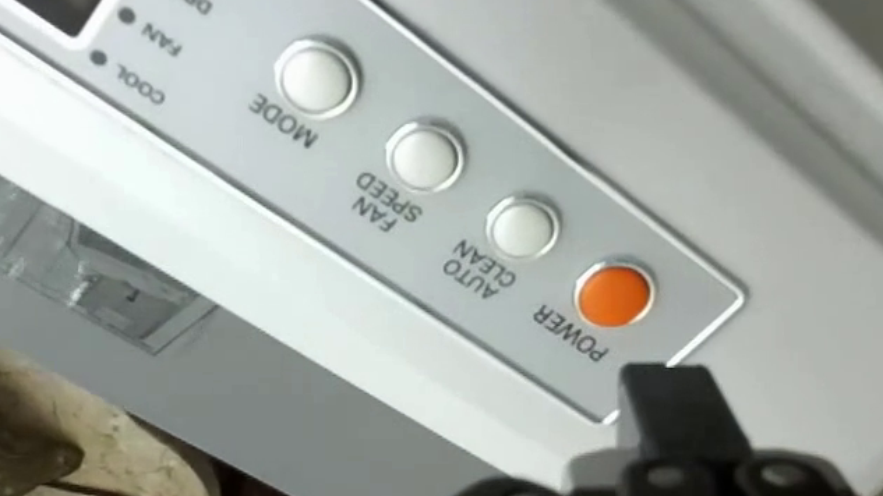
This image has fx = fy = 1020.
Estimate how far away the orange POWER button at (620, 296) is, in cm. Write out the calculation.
Physical size: about 1.7 cm
Opposite edges: (575, 296), (653, 296)
Size in the image = 653 - 575 = 78 px
Distance = focal length * physical size / size in the image = 1020 * 1.7 / 78 = 22.2 cm
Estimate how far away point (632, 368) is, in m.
0.166
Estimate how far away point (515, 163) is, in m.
0.208
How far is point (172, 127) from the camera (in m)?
0.200
